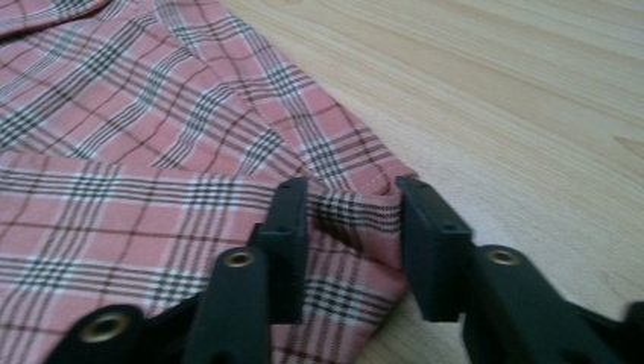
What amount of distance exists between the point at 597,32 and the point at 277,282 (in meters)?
0.180

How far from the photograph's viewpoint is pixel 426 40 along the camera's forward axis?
0.153 m

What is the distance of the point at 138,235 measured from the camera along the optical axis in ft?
0.363

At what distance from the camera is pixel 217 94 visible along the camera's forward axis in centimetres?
13.6

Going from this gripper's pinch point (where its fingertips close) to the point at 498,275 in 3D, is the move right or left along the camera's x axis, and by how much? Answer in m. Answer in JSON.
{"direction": "right", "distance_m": 0.023}

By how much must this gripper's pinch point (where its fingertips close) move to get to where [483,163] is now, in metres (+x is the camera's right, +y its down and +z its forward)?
(0.051, -0.014, 0.009)

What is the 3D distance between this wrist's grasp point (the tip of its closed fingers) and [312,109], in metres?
0.041

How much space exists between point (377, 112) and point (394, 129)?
1.0 centimetres

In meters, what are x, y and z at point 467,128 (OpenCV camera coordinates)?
(0.057, -0.021, 0.129)

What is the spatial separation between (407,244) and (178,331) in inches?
2.10

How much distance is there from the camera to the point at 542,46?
0.147 metres

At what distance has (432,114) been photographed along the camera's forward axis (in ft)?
0.436

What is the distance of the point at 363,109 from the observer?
13.6 centimetres

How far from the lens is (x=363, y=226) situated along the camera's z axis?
0.087m

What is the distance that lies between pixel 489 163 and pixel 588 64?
71 mm

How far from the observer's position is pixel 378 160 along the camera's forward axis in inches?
4.02

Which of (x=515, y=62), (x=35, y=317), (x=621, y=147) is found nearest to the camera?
(x=35, y=317)

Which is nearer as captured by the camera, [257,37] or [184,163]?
[184,163]

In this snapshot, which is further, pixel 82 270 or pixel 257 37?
pixel 257 37

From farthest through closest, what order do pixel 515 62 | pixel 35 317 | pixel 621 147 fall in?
pixel 515 62
pixel 621 147
pixel 35 317

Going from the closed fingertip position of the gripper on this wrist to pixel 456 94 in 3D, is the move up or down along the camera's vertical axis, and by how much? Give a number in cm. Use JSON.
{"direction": "up", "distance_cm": 4.3}

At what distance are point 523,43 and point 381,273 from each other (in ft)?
0.431

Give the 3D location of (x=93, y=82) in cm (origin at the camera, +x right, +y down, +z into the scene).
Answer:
(-10.2, -4.5, 14.7)

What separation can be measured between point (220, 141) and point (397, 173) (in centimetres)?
6.8

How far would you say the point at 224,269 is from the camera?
0.204ft

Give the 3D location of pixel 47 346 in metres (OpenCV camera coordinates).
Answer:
(-0.079, 0.047, 0.095)
